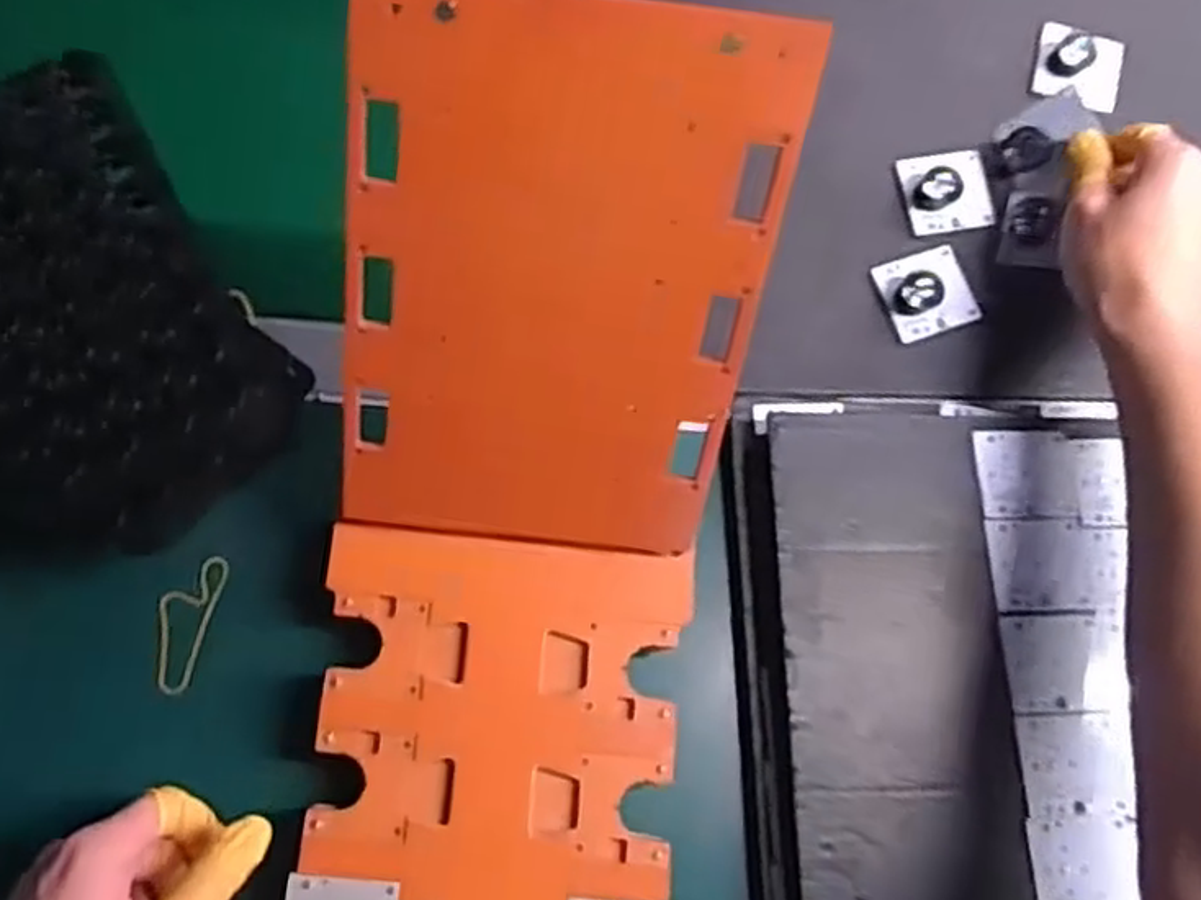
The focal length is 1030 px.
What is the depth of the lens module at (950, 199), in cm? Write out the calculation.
Endpoints: (902, 203), (989, 188)
Physical span ≈ 5.0 cm
Apparent span = √((989 - 902)² + (203 - 188)²) = 88 px
Depth = focal length × physical span / apparent span = 1030 × 5.0 / 88 = 58.5 cm
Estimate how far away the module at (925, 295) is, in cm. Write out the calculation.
Endpoints: (882, 309), (967, 279)
Physical span ≈ 4.9 cm
Apparent span = √((967 - 882)² + (309 - 279)²) = 90 px
Depth = focal length × physical span / apparent span = 1030 × 4.9 / 90 = 56.1 cm
